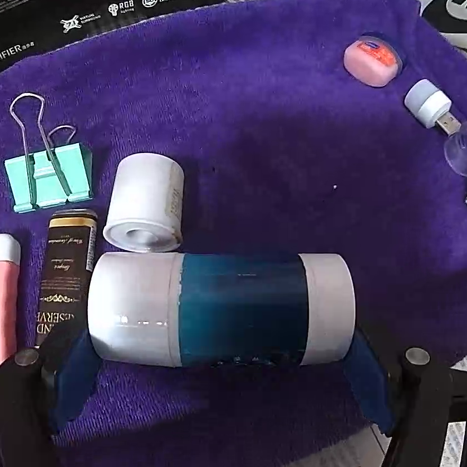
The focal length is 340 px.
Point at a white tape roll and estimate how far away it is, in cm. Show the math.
Location: (147, 190)
Edges: (110, 201), (181, 204)
Size in pixels = √((181 − 110)² + (204 − 201)²) = 71 px
True size ≈ 2.7 cm
Distance from the camera = focal length × true size / size in pixels = 340 × 2.7 / 71 = 12.9 cm
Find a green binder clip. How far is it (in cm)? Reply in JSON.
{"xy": [52, 177], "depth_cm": 14.5}
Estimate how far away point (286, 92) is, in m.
0.187
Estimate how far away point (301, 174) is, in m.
0.159
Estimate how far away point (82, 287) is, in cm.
12.2
